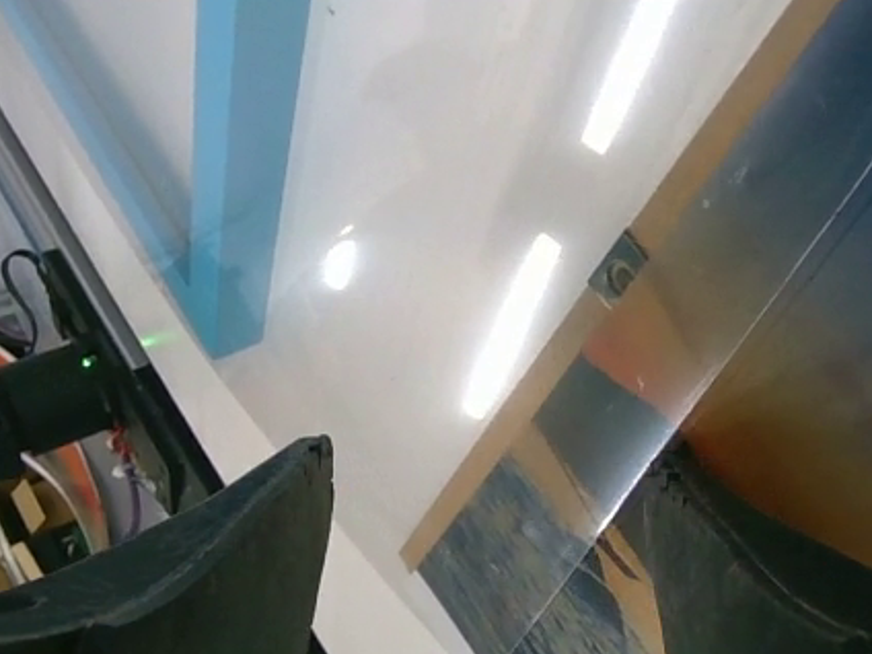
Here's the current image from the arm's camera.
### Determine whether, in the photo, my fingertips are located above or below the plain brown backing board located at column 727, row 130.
below

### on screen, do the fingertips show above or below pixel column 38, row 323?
below

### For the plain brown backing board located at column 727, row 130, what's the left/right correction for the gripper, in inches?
right 1.4 inches

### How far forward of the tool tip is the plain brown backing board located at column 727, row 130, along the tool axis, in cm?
1.8 centimetres

